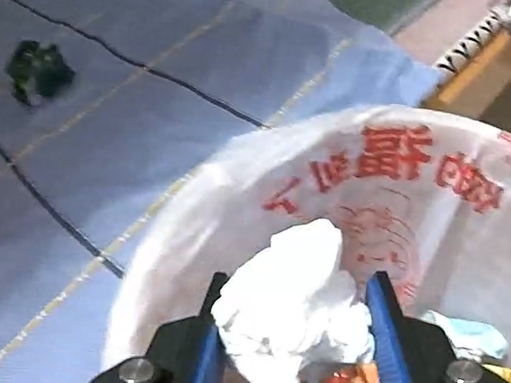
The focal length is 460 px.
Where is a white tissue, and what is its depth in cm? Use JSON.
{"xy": [289, 309], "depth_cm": 9.5}
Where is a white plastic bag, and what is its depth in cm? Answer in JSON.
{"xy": [476, 228], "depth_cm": 29.2}
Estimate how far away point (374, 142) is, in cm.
27.4
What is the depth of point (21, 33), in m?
0.521
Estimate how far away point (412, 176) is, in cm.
28.8
